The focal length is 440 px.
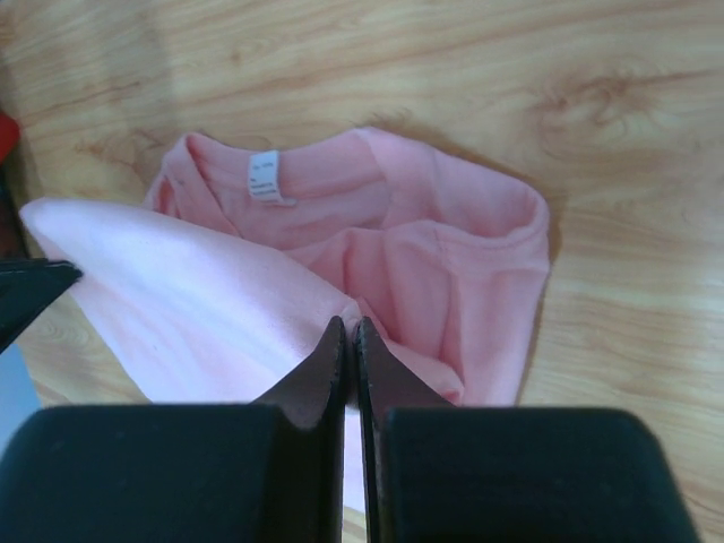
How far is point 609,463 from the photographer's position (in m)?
0.031

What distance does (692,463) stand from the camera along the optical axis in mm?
187

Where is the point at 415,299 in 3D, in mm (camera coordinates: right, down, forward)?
(31, 15, 228)

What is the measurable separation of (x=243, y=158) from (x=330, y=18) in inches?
3.87

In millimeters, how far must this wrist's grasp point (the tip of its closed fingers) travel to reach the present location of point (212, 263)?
70

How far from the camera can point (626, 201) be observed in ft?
0.562

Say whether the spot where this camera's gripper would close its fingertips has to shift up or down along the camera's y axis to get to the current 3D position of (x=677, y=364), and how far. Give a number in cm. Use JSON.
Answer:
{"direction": "down", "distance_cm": 1.9}

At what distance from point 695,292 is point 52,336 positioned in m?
0.651

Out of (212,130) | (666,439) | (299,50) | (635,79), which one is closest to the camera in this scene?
(635,79)

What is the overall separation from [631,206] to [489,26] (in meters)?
0.093

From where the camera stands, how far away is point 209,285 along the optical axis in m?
0.183

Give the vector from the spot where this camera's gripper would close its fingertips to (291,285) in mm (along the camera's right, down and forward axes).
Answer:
(-24, -14, 22)

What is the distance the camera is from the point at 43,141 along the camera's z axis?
411 mm

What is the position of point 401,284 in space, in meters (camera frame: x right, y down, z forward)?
(0.023, 0.008, 0.230)

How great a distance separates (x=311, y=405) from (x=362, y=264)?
17.0 centimetres

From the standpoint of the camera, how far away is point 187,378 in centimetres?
28.3

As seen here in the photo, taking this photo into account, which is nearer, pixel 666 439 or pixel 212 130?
pixel 666 439

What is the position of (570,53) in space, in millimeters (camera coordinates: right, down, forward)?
(82, -83, 166)

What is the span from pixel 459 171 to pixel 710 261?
10.3 cm

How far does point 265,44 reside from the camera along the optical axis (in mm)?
241

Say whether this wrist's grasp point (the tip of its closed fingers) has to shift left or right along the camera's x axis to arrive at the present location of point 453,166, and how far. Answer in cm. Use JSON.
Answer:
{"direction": "right", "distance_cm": 4.5}

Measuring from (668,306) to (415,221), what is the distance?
0.113 meters

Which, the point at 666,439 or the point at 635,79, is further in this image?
the point at 666,439

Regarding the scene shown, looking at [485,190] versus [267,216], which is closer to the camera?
[485,190]

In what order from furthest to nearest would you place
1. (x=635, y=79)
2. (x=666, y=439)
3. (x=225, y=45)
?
(x=225, y=45)
(x=666, y=439)
(x=635, y=79)

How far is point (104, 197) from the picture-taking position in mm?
381

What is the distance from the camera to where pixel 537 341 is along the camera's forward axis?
8.21 inches
